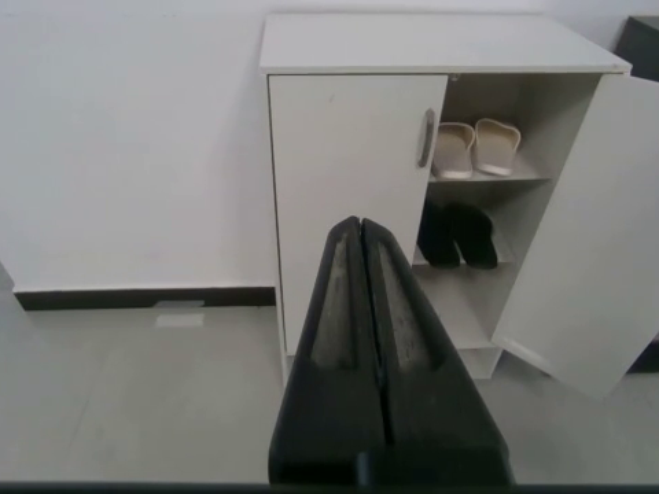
**Compute the depth of the spot at column 585, row 286 in camera coordinates. I need it in metres.**
0.749

**If you measured straight from the spot at column 585, row 286 to the spot at column 304, row 100 with a ruler, what would you get (metres)?**
0.552

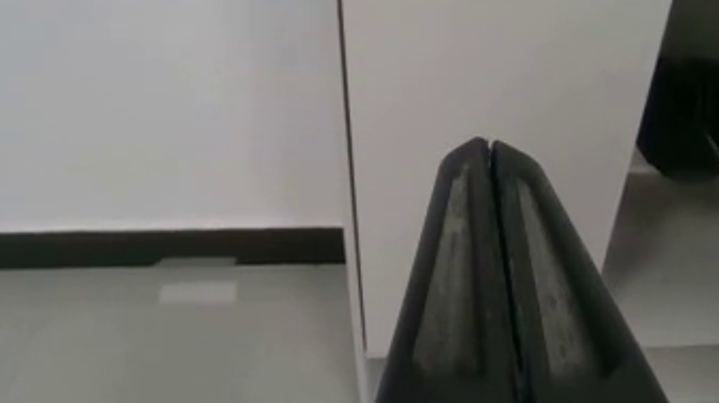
**Compute the depth of the spot at column 361, row 39 in camera coordinates. I need it in metres.**
0.482

**If you measured straight from the spot at column 487, row 22 to the spot at column 126, row 13 with a ruler, what would you get (metres)?**
0.428

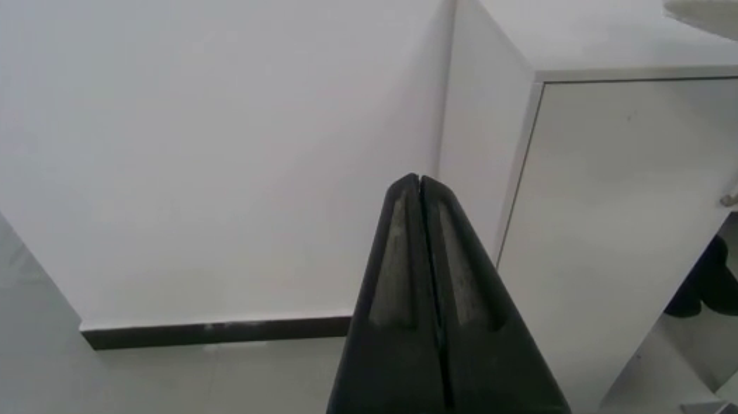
**Compute the depth of the spot at column 513, row 3 in camera coordinates. I need it in metres.**
0.428

**If you measured straight from the spot at column 681, row 184 to the spot at column 287, row 155 with a ruler, what would you get (metres)?**
0.468

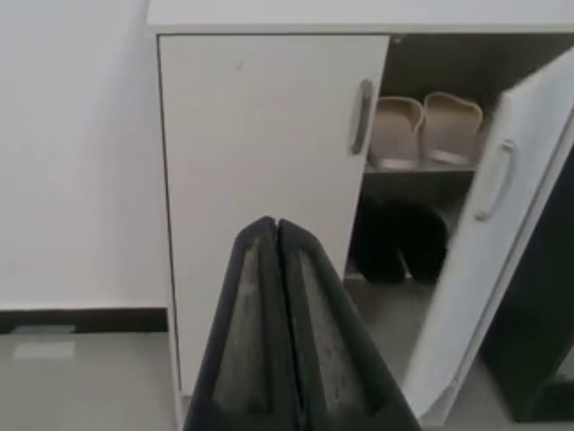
**Compute the depth of the spot at column 172, row 235 in camera coordinates. I need it in metres.**
0.694

**If you measured straight from the spot at column 110, row 281 to the spot at column 468, row 415 with a ruler, what would you get (metres)?**
0.701

